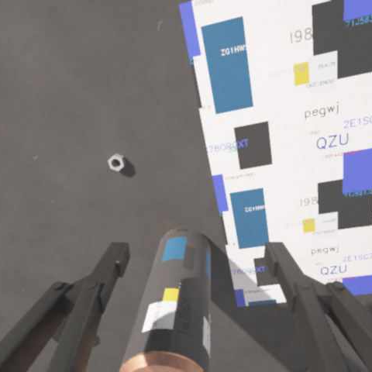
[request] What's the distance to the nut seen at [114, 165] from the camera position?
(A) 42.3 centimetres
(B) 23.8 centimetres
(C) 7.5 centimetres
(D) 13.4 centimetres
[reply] B
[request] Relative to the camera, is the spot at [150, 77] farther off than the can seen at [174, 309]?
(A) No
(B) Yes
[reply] B
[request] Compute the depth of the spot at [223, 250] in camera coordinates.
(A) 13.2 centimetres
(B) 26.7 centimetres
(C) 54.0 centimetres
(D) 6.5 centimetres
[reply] B
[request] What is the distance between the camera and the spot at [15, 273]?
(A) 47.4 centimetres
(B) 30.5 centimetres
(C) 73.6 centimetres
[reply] B
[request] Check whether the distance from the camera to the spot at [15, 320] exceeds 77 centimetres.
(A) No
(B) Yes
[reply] A
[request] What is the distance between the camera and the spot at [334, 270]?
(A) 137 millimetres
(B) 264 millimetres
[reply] B
